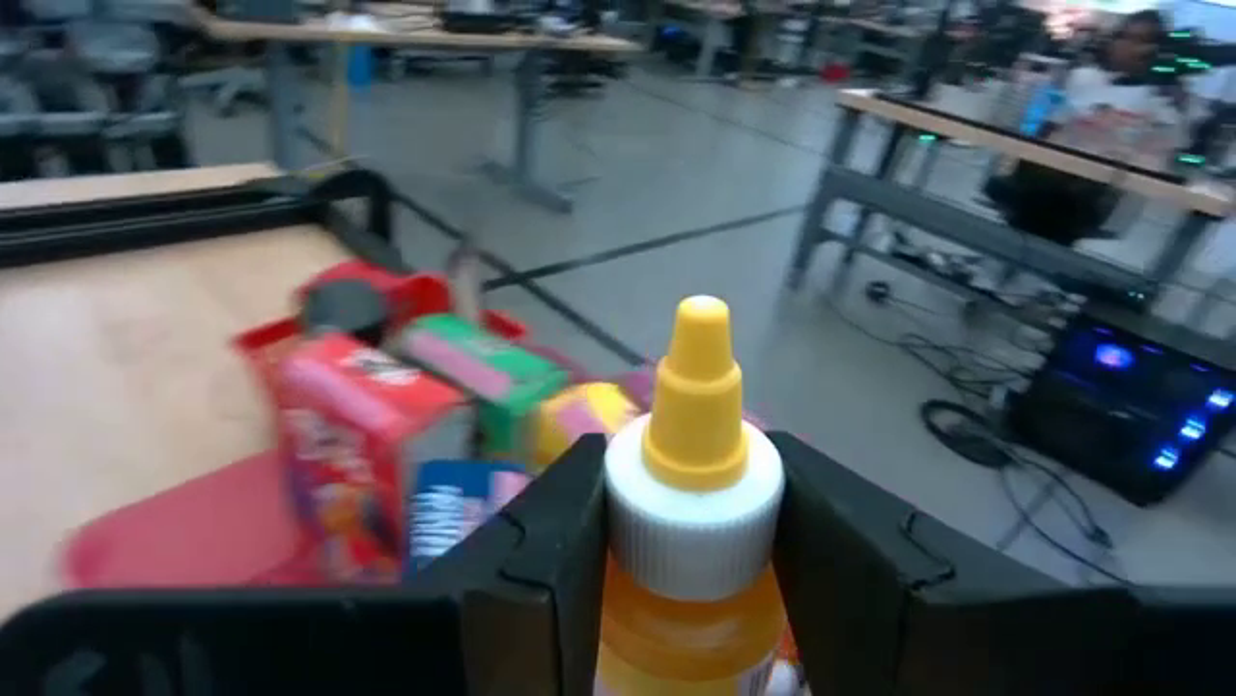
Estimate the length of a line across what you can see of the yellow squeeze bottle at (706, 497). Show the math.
Actual size ≈ 2.3 cm
Edges: (609, 494), (779, 500)
Size in the image = sqrt((779 - 609)^2 + (500 - 494)^2) = 170 px
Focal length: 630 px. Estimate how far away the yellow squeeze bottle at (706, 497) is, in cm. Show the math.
Distance = focal length * actual size / size in the image = 630 * 2.3 / 170 = 8.5 cm
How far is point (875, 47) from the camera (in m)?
4.56
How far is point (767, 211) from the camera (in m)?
3.60
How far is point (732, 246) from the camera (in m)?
3.07
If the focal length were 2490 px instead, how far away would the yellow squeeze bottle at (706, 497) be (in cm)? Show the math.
Distance = focal length * actual size / size in the image = 2490 * 2.3 / 170 = 33.7 cm
